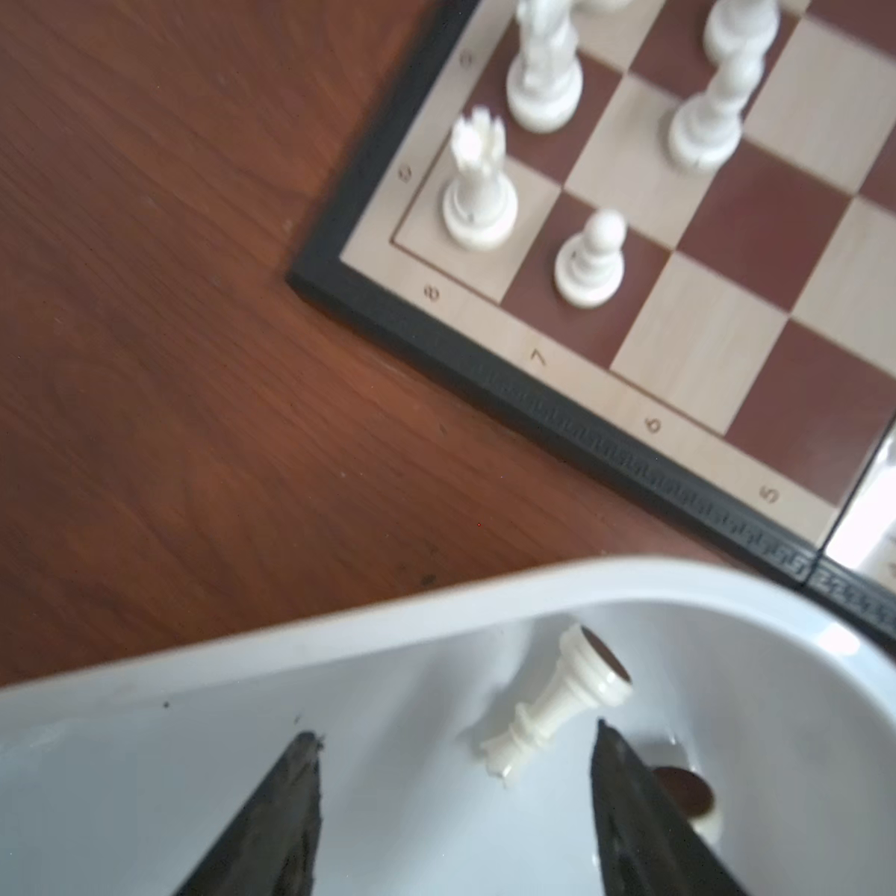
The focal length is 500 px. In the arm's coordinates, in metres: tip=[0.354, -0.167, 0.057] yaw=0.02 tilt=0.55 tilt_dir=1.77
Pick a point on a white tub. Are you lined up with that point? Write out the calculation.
White tub: pixel (299, 644)
Going straight down, the gripper lands at: (472, 683)
Error right in the image ≈ -0.020 m
Error up in the image ≈ 0.025 m
Image right, in the arm's axes = (cos(yaw), sin(yaw)) = (cos(0.02), sin(0.02)) = (1.000, 0.020)
Image up, in the arm's axes = (-sin(yaw), cos(yaw)) = (-0.020, 1.000)
Move = error right × image right + error up × image up = -0.020 × (1.000, 0.020) + 0.025 × (-0.020, 1.000) = (-0.021, 0.025) m
Goal = tip + move = (0.354, -0.167) + (-0.021, 0.025) = (0.333, -0.142) m
Distance to move = √((-0.021)² + 0.025²) = 0.033 m
Lined up (within 0.02 m)? 0.033 ≥ 0.02, so no
